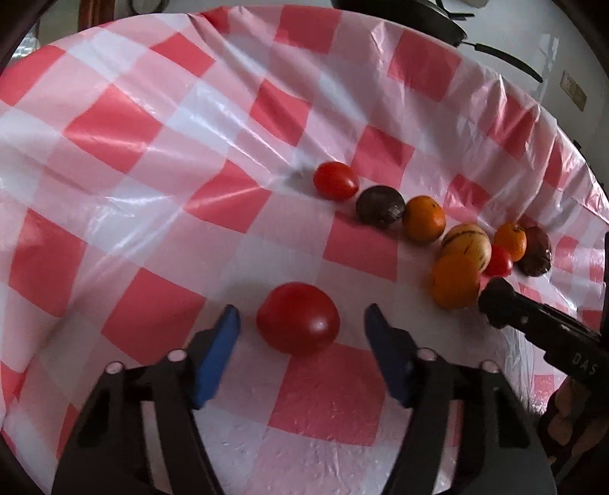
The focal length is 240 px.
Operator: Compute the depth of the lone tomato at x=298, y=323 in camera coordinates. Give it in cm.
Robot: 10.0 centimetres
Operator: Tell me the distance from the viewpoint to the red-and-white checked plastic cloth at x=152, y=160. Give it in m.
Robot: 0.122 metres
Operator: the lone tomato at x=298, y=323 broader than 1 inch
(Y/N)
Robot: Y
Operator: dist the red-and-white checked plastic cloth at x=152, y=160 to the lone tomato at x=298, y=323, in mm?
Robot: 134 millimetres
